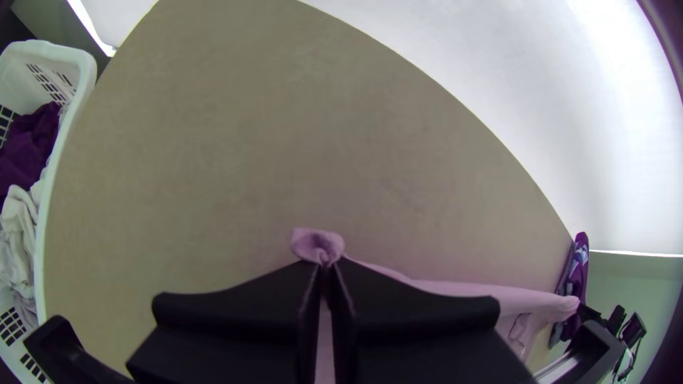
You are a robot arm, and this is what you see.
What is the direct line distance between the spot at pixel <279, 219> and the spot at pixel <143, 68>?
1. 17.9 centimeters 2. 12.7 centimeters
1. 17.9 centimeters
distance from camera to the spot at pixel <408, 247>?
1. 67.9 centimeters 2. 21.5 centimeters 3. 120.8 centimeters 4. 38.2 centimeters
2. 21.5 centimeters
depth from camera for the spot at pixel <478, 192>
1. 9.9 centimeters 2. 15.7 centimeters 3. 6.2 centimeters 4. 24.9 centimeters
4. 24.9 centimeters
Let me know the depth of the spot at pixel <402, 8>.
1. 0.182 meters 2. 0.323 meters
1. 0.182 meters
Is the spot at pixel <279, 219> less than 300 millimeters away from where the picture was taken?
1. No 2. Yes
2. Yes
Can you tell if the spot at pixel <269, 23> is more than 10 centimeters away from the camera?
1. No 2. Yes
2. Yes
